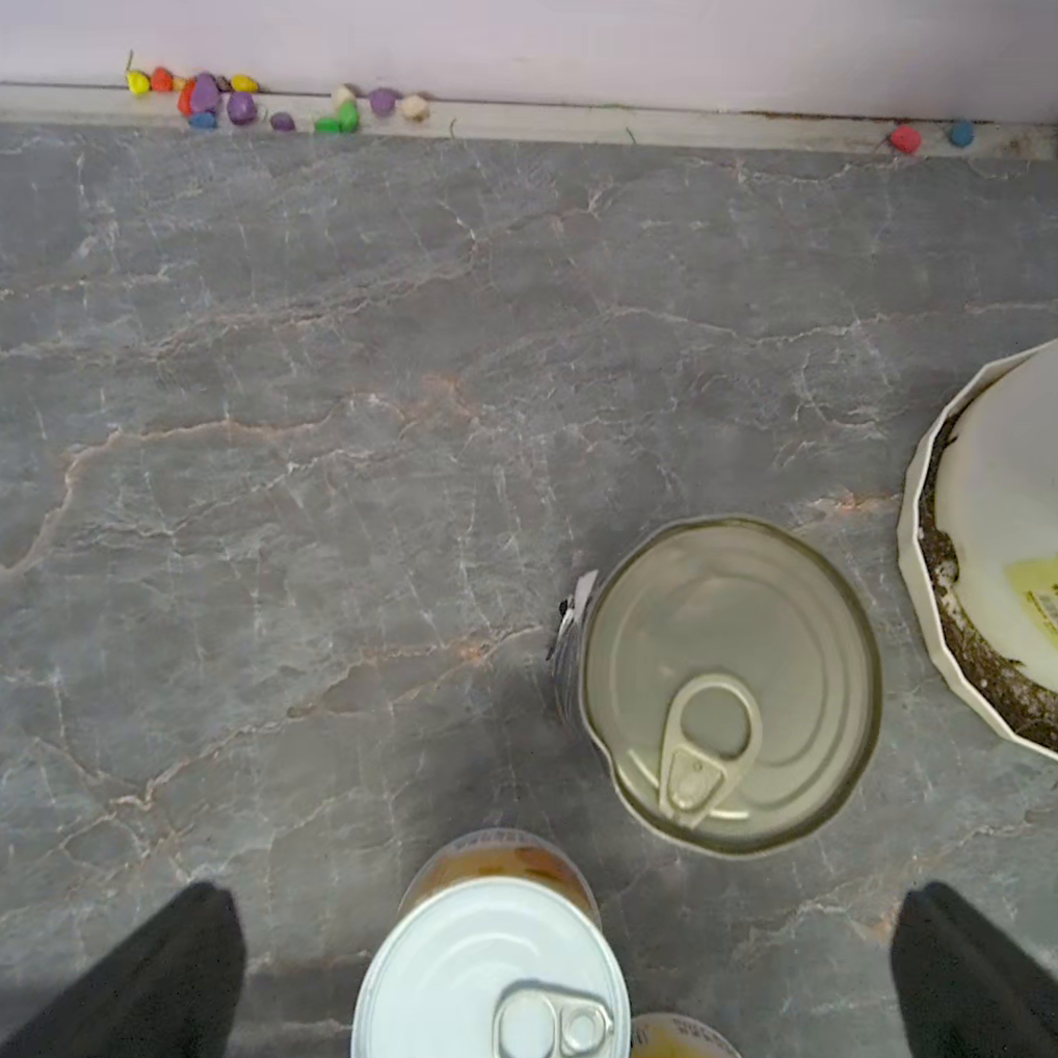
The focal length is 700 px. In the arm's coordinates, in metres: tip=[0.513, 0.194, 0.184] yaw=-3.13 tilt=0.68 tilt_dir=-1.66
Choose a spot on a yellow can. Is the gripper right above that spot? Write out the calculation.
Yellow can: at (488, 853)
Going straight down, the gripper lands at: (526, 784)
Gap right in the picture: about -0.012 m
Gap up in the picture: about -0.015 m
Picture right, in the arm's axes = (cos(yaw), sin(yaw)) = (cos(-3.13), sin(-3.13)) = (-1.000, -0.012)
Picture up, in the arm's axes = (-sin(yaw), cos(yaw)) = (0.012, -1.000)
Move = gap right * picture right + gap up * picture up = -0.012 * (-1.000, -0.012) + (-0.015) * (0.012, -1.000) = (0.012, 0.015) m
Target = tip + move = (0.513, 0.194) + (0.012, 0.015) = (0.525, 0.209) m
Length of the move = sqrt(0.012^2 + 0.015^2) = 0.019 m
Lined up (within 0.02 m)? 0.019 < 0.02, so yes
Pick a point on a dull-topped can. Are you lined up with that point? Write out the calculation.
Dull-topped can: at (717, 659)
Going straight down, the gripper lands at: (526, 784)
Gap right in the picture: about 0.041 m
Gap up in the picture: about 0.039 m
Picture right, in the arm's axes = (cos(yaw), sin(yaw)) = (cos(-3.13), sin(-3.13)) = (-1.000, -0.012)
Picture up, in the arm's axes = (-sin(yaw), cos(yaw)) = (0.012, -1.000)
Move = gap right * picture right + gap up * picture up = 0.041 * (-1.000, -0.012) + 0.039 * (0.012, -1.000) = (-0.041, -0.039) m
Target = tip + move = (0.513, 0.194) + (-0.041, -0.039) = (0.472, 0.155) m
Length of the move = sqrt((-0.041)^2 + (-0.039)^2) = 0.057 m
Lined up (within 0.02 m)? 0.057 >= 0.02, so no
